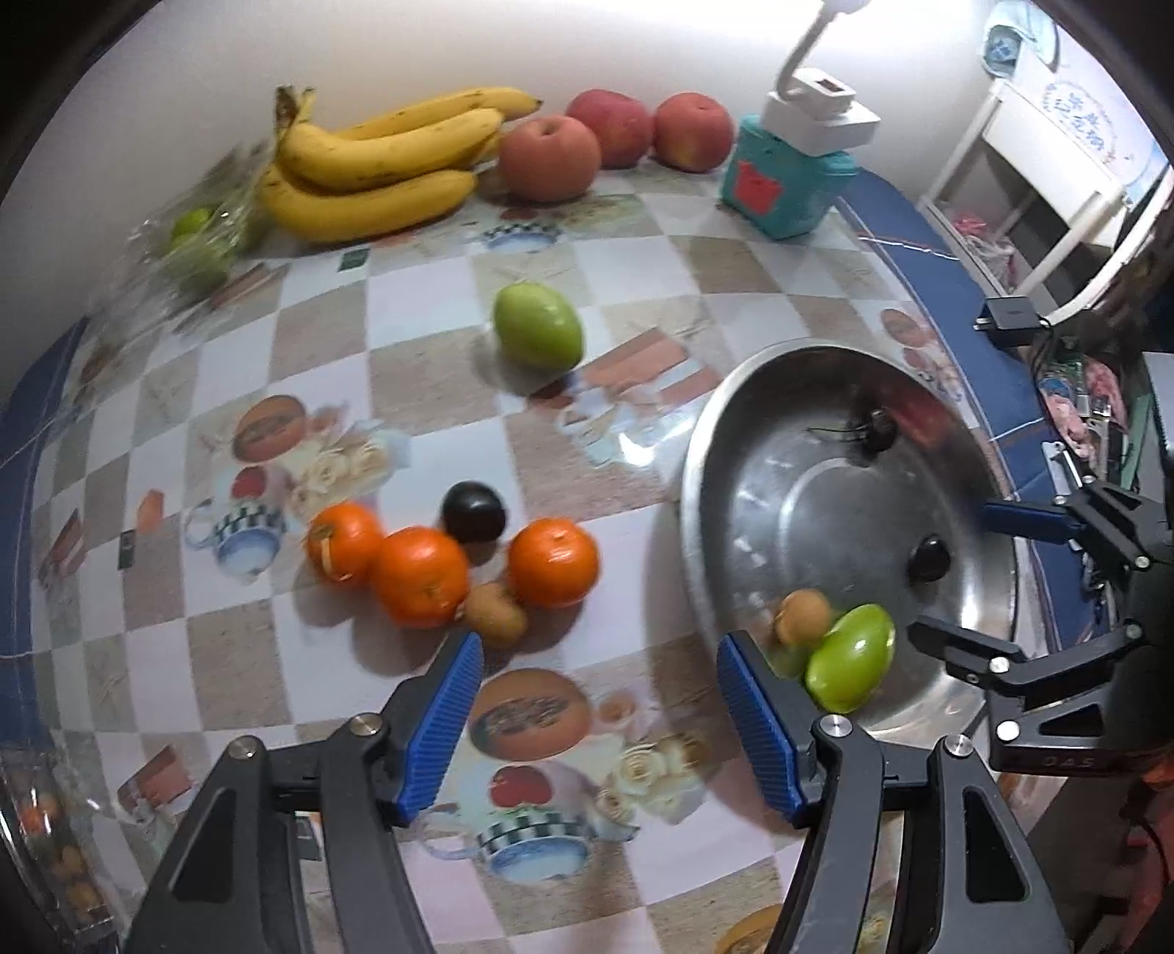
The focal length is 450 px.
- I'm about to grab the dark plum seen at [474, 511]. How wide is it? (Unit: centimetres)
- 3 cm
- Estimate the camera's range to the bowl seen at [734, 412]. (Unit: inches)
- 8 in
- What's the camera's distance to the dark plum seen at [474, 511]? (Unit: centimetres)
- 18 cm
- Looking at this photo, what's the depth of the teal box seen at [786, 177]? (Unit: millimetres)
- 234 mm
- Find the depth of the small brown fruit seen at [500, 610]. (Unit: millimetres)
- 168 mm
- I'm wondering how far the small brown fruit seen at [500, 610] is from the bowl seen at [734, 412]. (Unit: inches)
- 5 in
